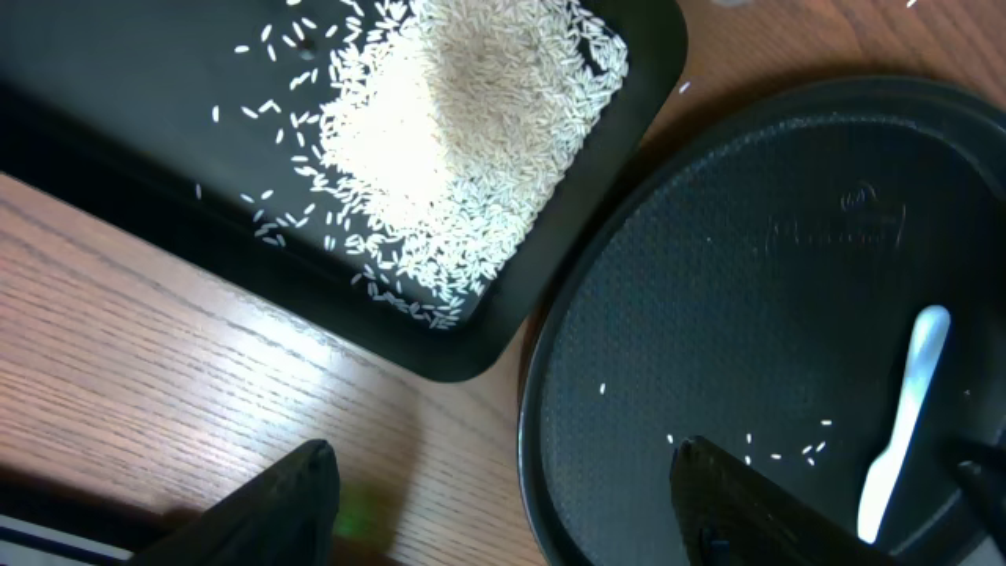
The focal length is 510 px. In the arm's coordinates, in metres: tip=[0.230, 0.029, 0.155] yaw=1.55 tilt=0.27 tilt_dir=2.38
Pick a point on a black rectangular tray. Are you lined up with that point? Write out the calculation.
Black rectangular tray: pixel (120, 68)
Where the gripper would land: (442, 269)
Gap right in the picture ≈ -0.130 m
Gap up in the picture ≈ 0.088 m
Picture right, in the arm's axes = (cos(yaw), sin(yaw)) = (cos(1.55), sin(1.55)) = (0.021, 1.000)
Picture up, in the arm's axes = (-sin(yaw), cos(yaw)) = (-1.000, 0.021)
Move = gap right × picture right + gap up × picture up = -0.130 × (0.021, 1.000) + 0.088 × (-1.000, 0.021) = (-0.091, -0.128) m
New position = tip + move = (0.230, 0.029) + (-0.091, -0.128) = (0.139, -0.099) m
Length of the move = √((-0.091)² + (-0.128)²) = 0.157 m
Lined up (within 0.02 m)? 0.157 ≥ 0.02, so no
